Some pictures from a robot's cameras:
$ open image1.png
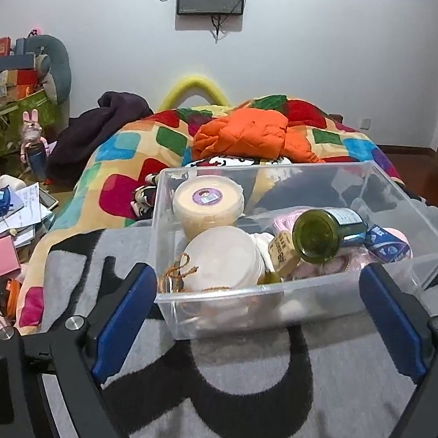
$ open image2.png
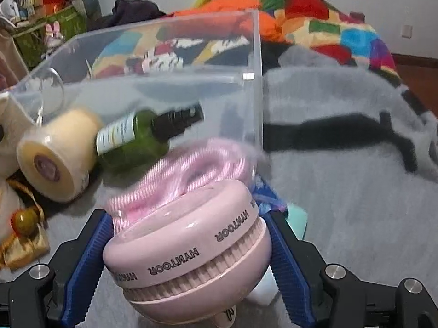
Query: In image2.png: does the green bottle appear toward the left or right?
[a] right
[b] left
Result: b
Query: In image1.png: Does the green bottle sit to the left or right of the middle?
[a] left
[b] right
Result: b
